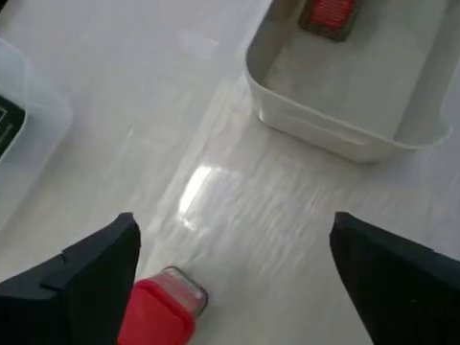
Up-down offset from the TCP line to the red square-capped spice container at column 157, row 309, per the wrist camera? Answer: 0.078 metres down
I need to line up with the red square-capped spice container at column 157, row 309. How far sideways? Answer: 0.038 metres to the left
Ignoring left-right and up-down, how far ahead of the fingers along the approach axis is the red square-capped spice container at column 157, row 309? Answer: 0.046 metres
